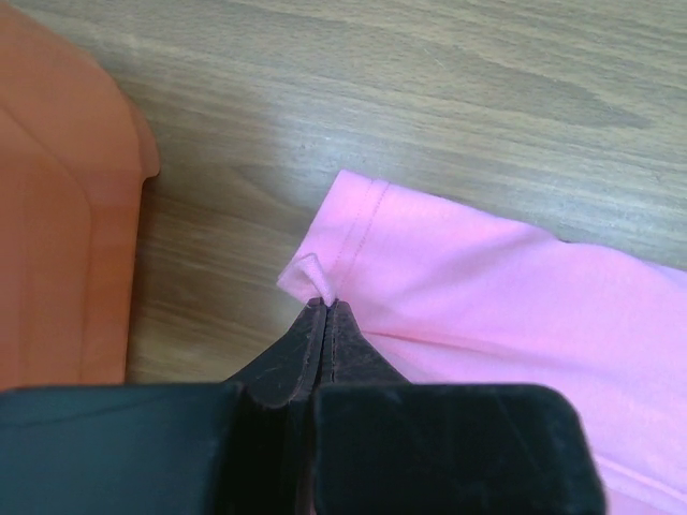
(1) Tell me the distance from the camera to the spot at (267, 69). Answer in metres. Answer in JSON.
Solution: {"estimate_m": 0.206}
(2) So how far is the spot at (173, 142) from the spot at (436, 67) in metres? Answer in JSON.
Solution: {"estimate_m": 0.137}
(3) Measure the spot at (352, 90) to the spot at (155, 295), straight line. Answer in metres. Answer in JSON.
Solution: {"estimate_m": 0.149}
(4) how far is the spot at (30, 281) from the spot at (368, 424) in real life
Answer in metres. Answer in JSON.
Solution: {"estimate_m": 0.154}
